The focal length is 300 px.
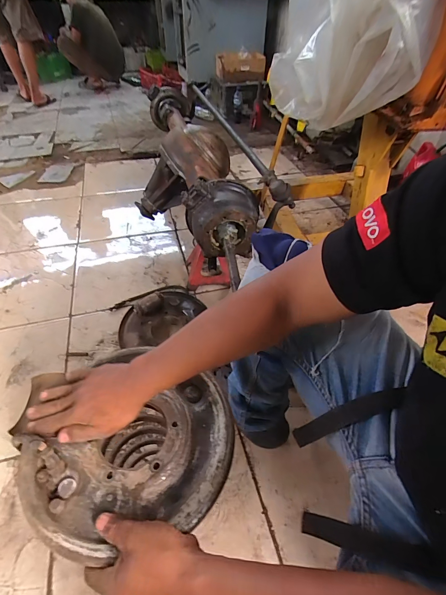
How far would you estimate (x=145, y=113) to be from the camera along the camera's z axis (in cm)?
227.8

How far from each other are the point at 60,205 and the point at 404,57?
4.619 ft

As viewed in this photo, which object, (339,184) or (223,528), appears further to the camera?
(339,184)

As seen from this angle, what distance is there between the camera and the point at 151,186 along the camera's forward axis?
3.470 feet

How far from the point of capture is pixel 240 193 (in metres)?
0.76

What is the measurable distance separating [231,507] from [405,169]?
4.689 ft

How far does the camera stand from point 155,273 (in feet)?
3.66

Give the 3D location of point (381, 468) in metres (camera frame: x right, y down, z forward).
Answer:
(0.187, 0.202, 0.355)

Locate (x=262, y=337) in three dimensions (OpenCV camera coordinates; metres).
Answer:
(0.047, 0.048, 0.355)

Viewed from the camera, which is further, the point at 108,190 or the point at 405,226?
the point at 108,190

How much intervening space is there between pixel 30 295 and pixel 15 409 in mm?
414

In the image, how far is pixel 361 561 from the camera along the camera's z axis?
0.31 m

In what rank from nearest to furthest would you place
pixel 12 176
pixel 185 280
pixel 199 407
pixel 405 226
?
pixel 405 226 → pixel 199 407 → pixel 185 280 → pixel 12 176

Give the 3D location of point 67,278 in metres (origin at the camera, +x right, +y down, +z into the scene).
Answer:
(-0.555, -0.069, 1.072)

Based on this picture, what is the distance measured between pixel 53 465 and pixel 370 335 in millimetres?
437

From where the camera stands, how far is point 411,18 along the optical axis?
495 millimetres

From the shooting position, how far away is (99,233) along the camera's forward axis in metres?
1.30

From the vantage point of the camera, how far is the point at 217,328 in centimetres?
35.4

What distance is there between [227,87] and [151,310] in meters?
1.94

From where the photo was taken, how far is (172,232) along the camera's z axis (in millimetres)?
1317

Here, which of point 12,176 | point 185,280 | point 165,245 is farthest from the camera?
point 12,176

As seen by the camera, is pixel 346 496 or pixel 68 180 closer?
pixel 346 496

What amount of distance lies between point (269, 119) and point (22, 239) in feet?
5.65
